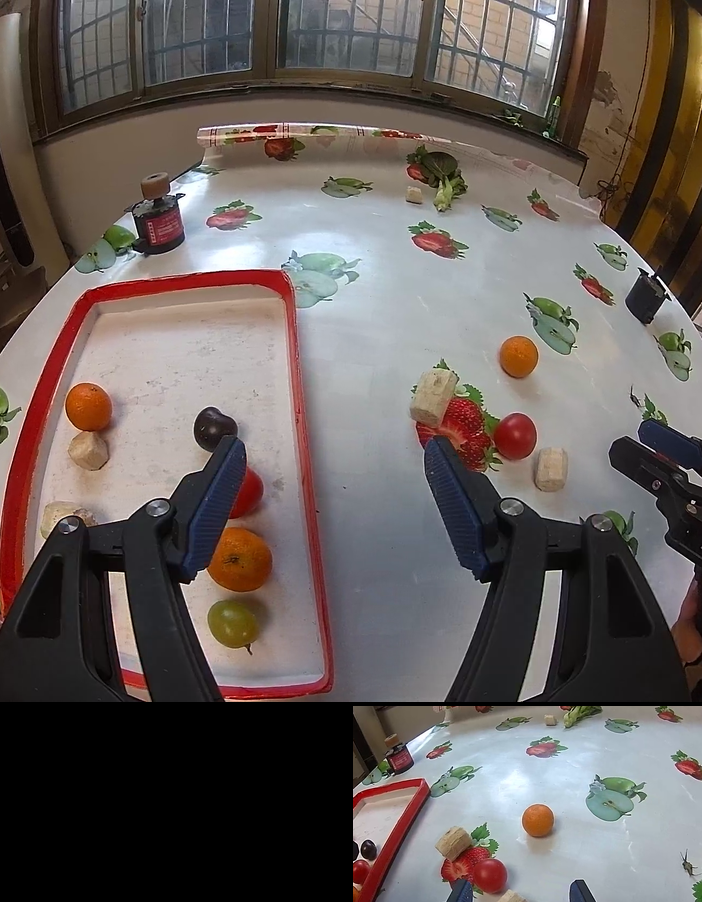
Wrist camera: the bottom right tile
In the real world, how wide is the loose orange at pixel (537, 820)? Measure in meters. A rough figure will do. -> 0.03 meters
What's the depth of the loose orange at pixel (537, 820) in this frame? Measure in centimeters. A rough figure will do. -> 23 centimeters
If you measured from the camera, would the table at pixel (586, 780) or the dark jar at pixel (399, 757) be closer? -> The table
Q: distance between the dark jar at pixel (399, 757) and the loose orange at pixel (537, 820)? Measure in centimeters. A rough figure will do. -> 39 centimeters
